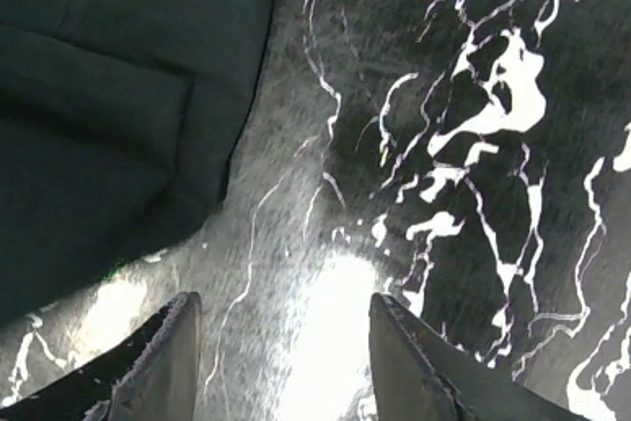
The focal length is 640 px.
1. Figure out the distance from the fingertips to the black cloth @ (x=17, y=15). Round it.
21 cm, roughly.
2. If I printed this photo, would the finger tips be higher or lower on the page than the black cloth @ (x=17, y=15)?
In the photo, the finger tips appear lower than the black cloth @ (x=17, y=15).
